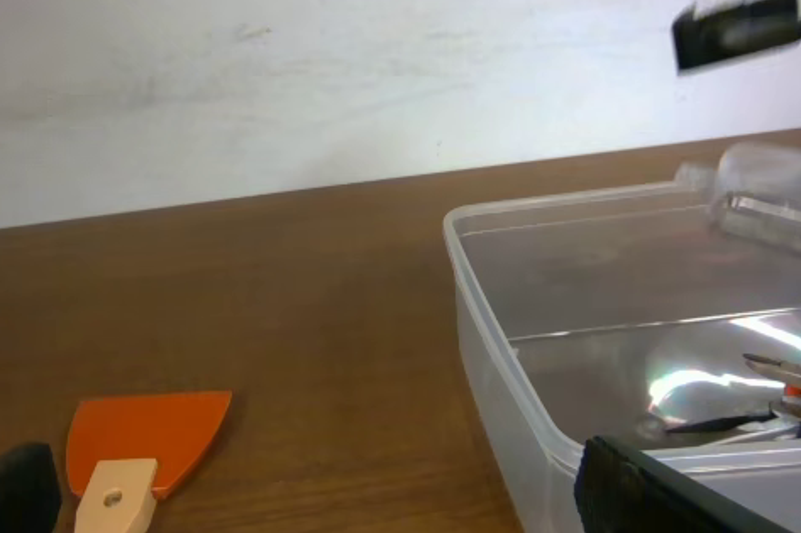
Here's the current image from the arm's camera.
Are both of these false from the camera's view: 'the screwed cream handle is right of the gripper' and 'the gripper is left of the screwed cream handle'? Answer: yes
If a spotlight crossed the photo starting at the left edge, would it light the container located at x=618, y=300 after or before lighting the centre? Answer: after
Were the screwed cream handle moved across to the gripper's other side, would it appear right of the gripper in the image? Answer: yes
